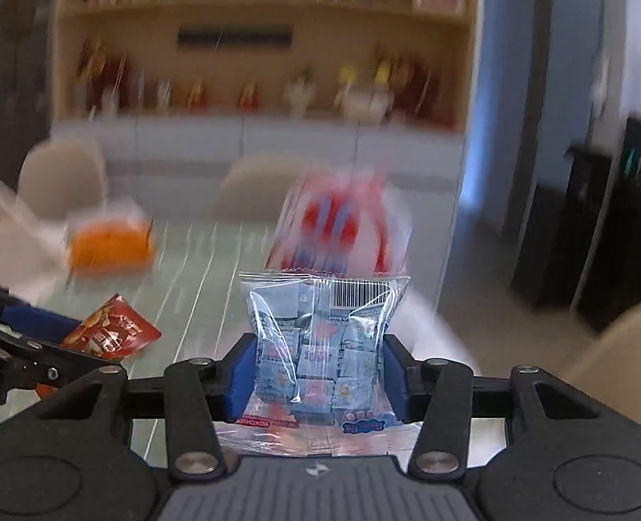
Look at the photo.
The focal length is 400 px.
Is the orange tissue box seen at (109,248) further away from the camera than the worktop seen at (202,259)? No.
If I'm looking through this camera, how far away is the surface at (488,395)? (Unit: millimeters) 81 millimeters or so.
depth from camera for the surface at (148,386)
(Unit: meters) Its depth is about 0.087 meters.
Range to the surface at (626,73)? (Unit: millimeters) The camera is 1624 millimeters from the surface at (626,73).
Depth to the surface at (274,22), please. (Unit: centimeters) About 150.8 centimeters.
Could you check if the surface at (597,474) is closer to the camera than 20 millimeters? No.
